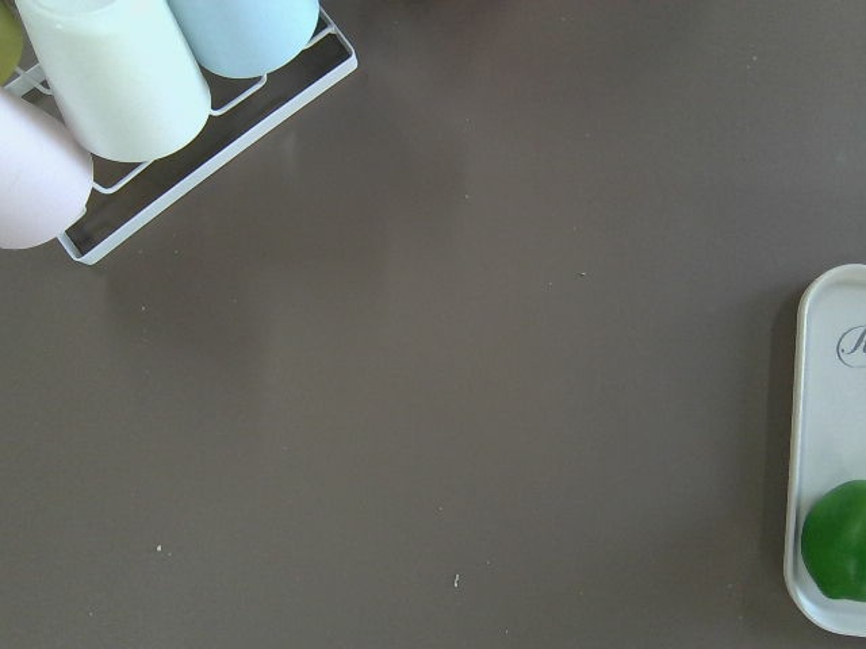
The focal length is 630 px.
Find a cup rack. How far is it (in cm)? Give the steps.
Location: (130, 195)
Endpoints: (60, 235), (337, 28)
Size in the image = sqrt((337 - 60)^2 + (235 - 28)^2) = 346 px
True size: about 22.8 cm
Depth = focal length * true size / size in the image = 630 * 22.8 / 346 = 41.5 cm
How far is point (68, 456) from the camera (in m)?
0.400
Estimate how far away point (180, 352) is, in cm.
40.4
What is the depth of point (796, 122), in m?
0.405
